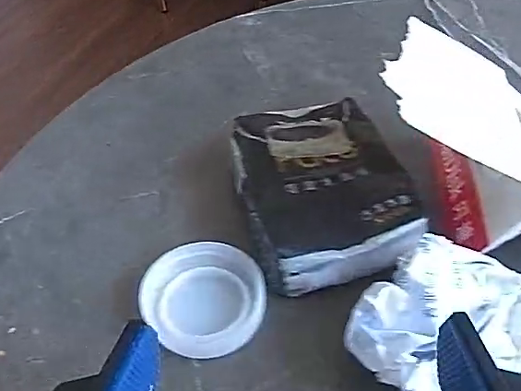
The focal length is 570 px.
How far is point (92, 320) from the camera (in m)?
0.183
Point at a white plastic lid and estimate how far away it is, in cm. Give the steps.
Pixel: (204, 300)
Opposite edges: (137, 300), (266, 300)
Size in the image = 266 - 137 = 129 px
Actual size ≈ 4.3 cm
Depth = focal length · actual size / size in the image = 570 · 4.3 / 129 = 19.0 cm
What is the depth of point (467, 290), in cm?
14.8
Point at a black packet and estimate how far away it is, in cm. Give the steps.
Pixel: (326, 200)
Opposite edges: (245, 213), (405, 167)
Size in the image = √((405 - 245)² + (213 - 167)²) = 166 px
Actual size ≈ 5.9 cm
Depth = focal length · actual size / size in the image = 570 · 5.9 / 166 = 20.3 cm
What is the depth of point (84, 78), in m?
1.251
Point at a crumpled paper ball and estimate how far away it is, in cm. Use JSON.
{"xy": [404, 329], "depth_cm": 14.7}
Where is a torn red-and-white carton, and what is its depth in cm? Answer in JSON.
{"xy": [492, 145], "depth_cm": 16.8}
